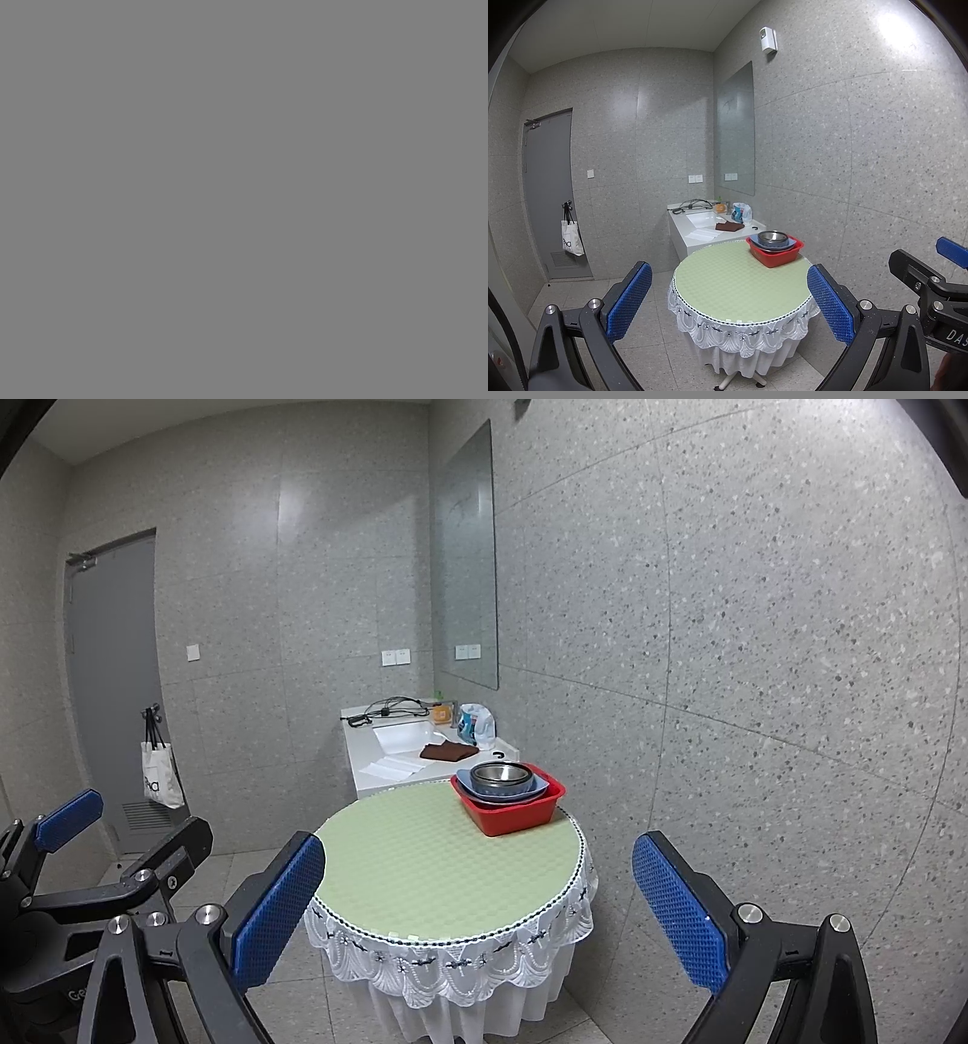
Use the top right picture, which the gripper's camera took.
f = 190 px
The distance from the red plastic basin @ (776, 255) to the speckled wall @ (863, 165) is 0.5 metres.
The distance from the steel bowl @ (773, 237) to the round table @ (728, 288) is 0.3 metres.
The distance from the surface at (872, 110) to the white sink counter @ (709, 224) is 1.4 metres.
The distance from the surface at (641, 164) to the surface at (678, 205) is 0.6 metres.
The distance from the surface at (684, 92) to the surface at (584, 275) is 2.7 metres.
